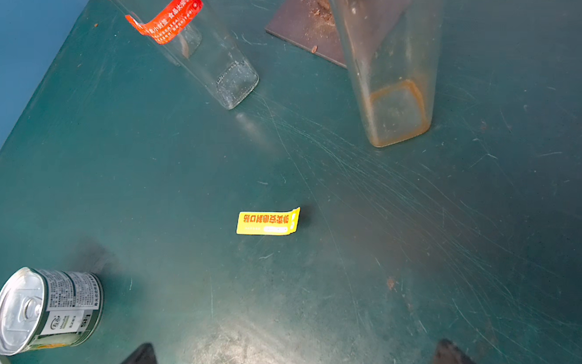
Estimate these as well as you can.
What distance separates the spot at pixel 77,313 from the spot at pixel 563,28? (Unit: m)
Just about 0.521 m.
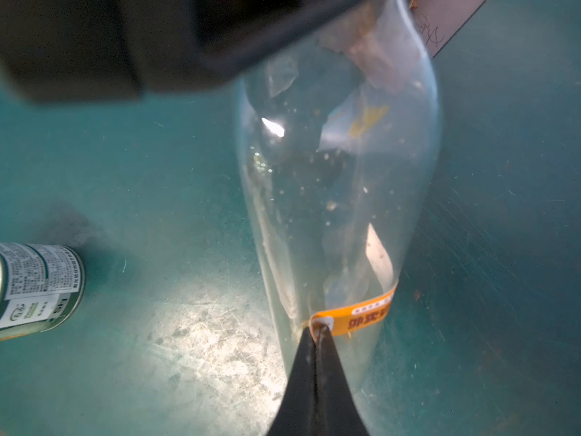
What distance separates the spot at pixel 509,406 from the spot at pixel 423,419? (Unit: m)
Just about 0.067 m.
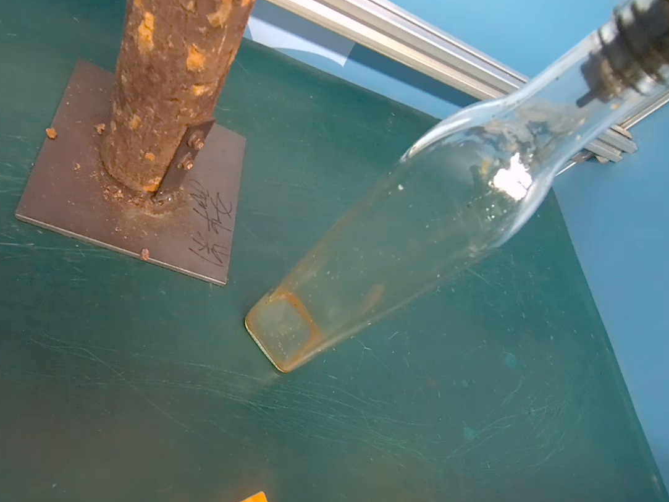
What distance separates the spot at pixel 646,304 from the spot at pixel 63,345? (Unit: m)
Just about 0.693 m.
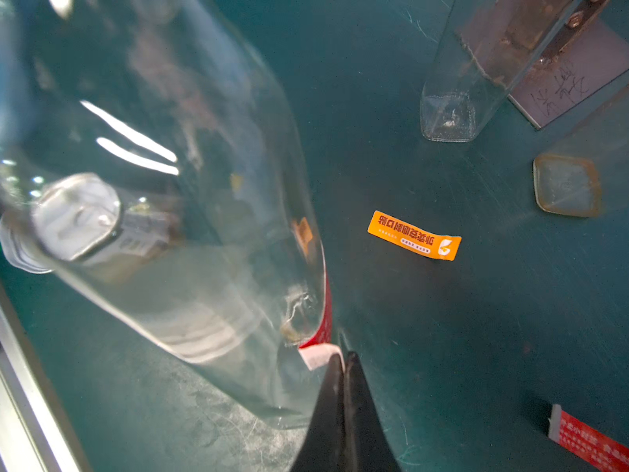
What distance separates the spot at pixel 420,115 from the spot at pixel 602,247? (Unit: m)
Just about 0.195 m.
